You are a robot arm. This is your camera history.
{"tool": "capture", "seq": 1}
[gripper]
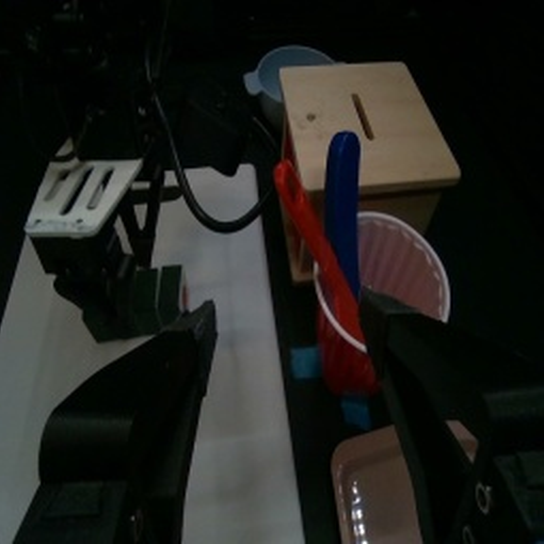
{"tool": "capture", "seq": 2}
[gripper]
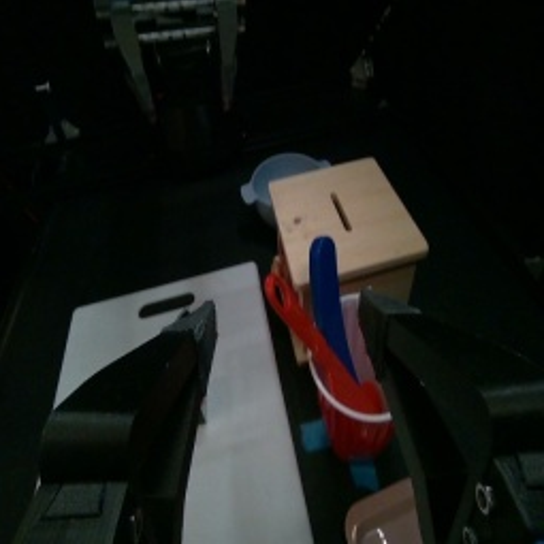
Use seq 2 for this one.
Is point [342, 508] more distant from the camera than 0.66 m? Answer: no
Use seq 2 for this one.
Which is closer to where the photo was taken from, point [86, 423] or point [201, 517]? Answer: Point [86, 423] is nearer.
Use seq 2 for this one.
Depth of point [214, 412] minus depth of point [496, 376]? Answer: About 0.314 m further away.
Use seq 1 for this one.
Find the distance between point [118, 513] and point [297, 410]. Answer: 0.255 m
